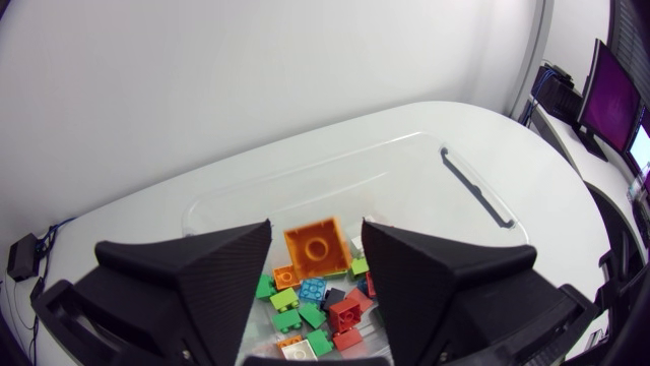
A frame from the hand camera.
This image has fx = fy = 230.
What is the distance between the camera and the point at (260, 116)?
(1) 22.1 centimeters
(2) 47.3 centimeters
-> 2
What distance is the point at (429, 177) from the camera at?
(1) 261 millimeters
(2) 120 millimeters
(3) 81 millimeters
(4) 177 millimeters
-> 1
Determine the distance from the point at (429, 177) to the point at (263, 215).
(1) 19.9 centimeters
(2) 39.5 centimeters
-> 1
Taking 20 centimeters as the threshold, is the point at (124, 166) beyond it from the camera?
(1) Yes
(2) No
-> 1
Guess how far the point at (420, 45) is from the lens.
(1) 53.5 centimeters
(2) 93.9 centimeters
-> 1
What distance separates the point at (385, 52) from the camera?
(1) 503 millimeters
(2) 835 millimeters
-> 1
